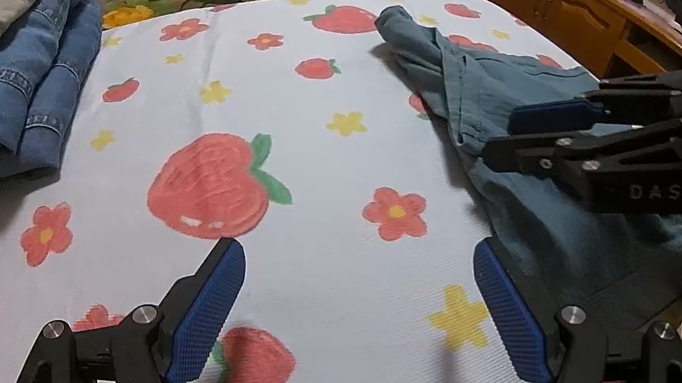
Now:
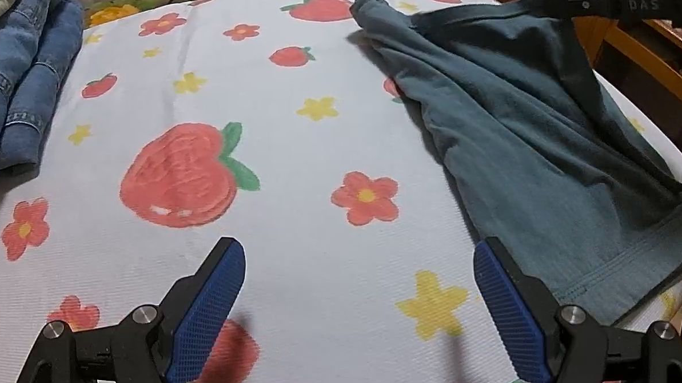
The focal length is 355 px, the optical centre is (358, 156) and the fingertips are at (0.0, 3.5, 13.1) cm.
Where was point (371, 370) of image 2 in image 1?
[404, 380]
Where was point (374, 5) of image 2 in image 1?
[399, 20]
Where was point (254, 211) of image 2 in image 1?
[284, 224]
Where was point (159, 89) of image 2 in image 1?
[184, 97]
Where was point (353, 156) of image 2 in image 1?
[382, 172]
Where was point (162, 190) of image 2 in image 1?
[192, 201]
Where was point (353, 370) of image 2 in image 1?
[386, 380]
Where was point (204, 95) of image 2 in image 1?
[230, 104]
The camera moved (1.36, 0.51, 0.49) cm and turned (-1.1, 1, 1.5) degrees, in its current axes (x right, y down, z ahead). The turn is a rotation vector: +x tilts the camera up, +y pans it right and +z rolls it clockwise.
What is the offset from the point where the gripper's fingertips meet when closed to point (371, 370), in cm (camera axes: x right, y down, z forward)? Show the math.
In image 1: (404, 380)
Lens distortion: too large to triangulate
Depth by eye ≈ 12.0 cm
Right of the camera ≈ 0.5 cm
Down from the camera ≈ 8.3 cm
Offset = (right, down, depth) - fingertips = (0.5, 8.3, 12.0) - (0.0, 3.5, 13.1) = (0.5, 4.8, -1.1) cm
Would the fingertips close on that exact spot? no
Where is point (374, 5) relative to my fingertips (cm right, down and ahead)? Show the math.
In image 1: (399, 20)
Lens distortion: too large to triangulate
Depth by eye ≈ 28.6 cm
Right of the camera ≈ 1.4 cm
Down from the camera ≈ -13.0 cm
Offset = (right, down, depth) - fingertips = (1.4, -13.0, 28.6) - (0.0, 3.5, 13.1) = (1.4, -16.5, 15.5) cm
Would the fingertips close on that exact spot? no
